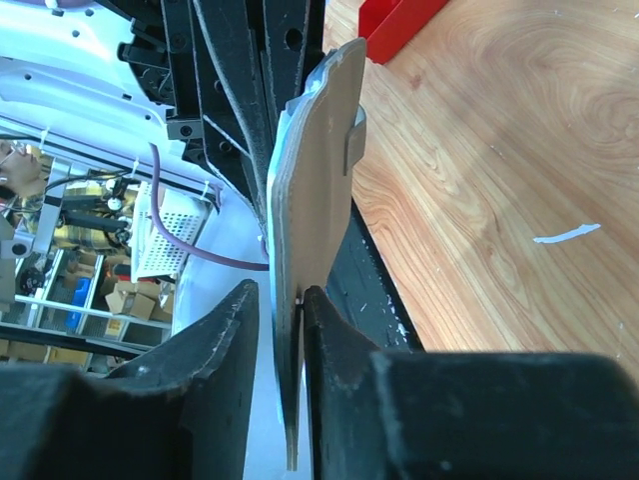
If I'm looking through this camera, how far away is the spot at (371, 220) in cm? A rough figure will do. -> 38
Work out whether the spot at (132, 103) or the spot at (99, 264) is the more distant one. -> spot at (99, 264)
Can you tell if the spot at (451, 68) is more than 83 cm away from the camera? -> No
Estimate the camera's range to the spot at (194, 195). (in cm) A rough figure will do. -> 87
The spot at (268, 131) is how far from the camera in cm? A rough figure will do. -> 16
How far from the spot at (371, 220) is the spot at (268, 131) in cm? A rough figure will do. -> 23
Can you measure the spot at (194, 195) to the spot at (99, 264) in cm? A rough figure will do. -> 353
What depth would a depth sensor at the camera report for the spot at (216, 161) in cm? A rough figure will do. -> 21
